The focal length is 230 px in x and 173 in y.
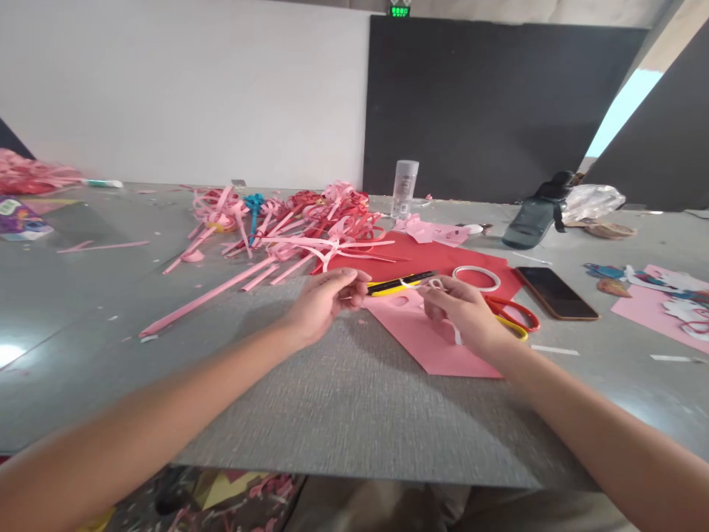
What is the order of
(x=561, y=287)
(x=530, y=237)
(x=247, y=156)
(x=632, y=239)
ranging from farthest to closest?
(x=247, y=156) > (x=632, y=239) > (x=530, y=237) > (x=561, y=287)

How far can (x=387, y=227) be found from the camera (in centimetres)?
66.9

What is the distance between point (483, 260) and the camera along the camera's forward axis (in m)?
0.493

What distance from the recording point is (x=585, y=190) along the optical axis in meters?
0.619

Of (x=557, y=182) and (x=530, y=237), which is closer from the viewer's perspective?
(x=557, y=182)

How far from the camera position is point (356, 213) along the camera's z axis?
1.975ft

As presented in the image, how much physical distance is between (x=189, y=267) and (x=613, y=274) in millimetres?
906

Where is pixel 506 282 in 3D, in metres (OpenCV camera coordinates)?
(0.302, 0.044, 0.427)

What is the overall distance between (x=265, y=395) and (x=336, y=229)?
1.379ft

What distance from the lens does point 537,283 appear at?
0.421m

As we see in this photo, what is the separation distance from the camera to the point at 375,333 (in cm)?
34.1

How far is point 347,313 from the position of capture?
37.6cm

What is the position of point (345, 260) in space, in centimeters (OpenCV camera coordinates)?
(-1.6, -1.5, 50.5)

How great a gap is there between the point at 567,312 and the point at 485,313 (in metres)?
0.249

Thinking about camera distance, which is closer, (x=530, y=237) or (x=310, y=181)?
(x=530, y=237)

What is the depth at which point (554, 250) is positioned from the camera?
540mm

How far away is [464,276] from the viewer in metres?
0.442

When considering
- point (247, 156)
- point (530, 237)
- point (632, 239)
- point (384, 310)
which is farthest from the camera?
point (247, 156)

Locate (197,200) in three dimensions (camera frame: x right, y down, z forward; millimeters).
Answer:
(-437, -244, 709)

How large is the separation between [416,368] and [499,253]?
0.416m

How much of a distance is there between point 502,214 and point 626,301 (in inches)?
18.55

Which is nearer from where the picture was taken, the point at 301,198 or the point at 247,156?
the point at 301,198

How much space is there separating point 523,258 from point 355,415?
0.526 meters
